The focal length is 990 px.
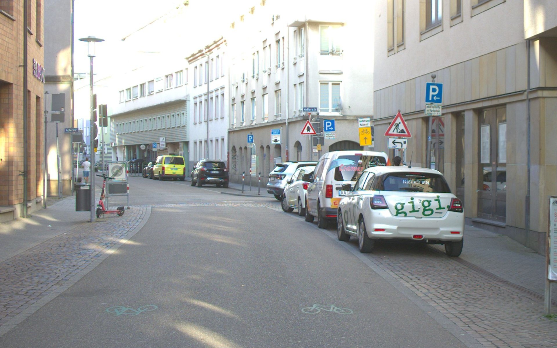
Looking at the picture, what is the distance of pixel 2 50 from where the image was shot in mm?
23666

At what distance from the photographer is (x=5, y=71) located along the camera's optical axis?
78.7 ft

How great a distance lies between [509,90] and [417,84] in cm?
842

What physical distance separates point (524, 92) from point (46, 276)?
1108cm

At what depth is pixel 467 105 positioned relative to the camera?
954 inches

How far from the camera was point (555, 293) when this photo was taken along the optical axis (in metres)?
12.6

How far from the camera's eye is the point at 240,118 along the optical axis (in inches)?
2629

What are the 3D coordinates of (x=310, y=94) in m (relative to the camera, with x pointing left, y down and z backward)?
(-1.63, -3.61, -47.63)

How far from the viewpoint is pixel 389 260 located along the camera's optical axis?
1574cm

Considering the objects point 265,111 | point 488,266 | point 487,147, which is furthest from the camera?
point 265,111

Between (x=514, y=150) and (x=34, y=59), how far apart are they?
1300 centimetres

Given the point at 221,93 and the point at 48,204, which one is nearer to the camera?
the point at 48,204

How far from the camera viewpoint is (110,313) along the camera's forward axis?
10.0 metres

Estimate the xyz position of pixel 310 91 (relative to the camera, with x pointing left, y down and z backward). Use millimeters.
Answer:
(-1623, -3756, -47632)

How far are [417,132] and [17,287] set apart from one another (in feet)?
59.8

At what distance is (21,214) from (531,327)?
18.5 metres

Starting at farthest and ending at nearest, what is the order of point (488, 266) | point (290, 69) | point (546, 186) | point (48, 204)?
1. point (290, 69)
2. point (48, 204)
3. point (546, 186)
4. point (488, 266)

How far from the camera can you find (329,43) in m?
46.1

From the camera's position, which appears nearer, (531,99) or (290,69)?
(531,99)

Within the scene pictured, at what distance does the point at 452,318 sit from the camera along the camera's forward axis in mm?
9874

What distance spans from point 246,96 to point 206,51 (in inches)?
556

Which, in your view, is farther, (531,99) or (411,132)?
(411,132)

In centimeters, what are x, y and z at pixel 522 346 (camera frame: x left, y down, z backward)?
(-212, 151, -859)
